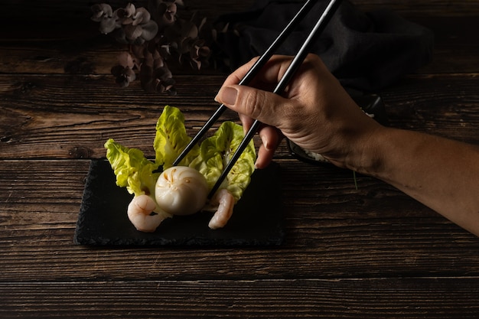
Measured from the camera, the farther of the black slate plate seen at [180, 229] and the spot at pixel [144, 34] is the spot at pixel [144, 34].
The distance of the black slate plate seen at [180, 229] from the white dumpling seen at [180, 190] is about 0.041 m.
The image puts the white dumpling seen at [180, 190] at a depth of 0.976 m.
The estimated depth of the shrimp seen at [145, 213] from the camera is 0.976 m.
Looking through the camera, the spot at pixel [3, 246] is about 0.981 m away.
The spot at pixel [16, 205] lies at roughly 1.027 m from the camera.
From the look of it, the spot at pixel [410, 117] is 1.196 m from the camera.
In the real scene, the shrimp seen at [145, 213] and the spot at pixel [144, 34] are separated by 0.302 m, point to point.
